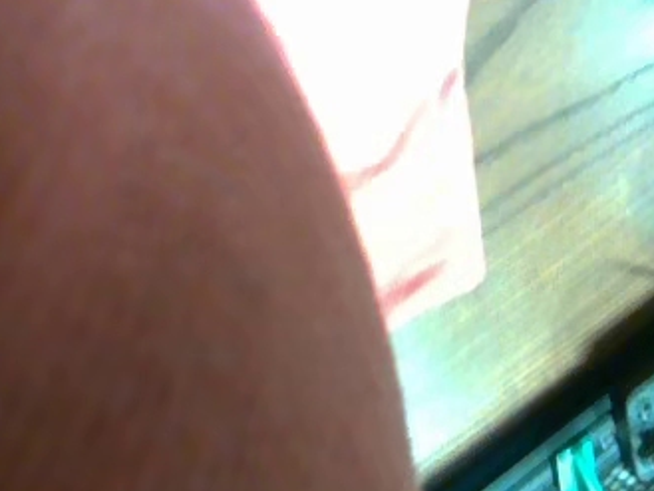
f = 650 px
Measured from the camera, point (x=579, y=418) is thirty-four centimetres away.
Looking through the camera, point (x=491, y=291) is about thirty centimetres away.
The camera sees point (x=645, y=2) at a depth of twenty-eight centimetres.
Measured from the camera, point (x=444, y=44) is twenty-four centimetres away.
The scene depth at point (x=470, y=74) is twenty-five centimetres.
From point (x=537, y=108) to point (x=575, y=309) it is eleven centimetres.
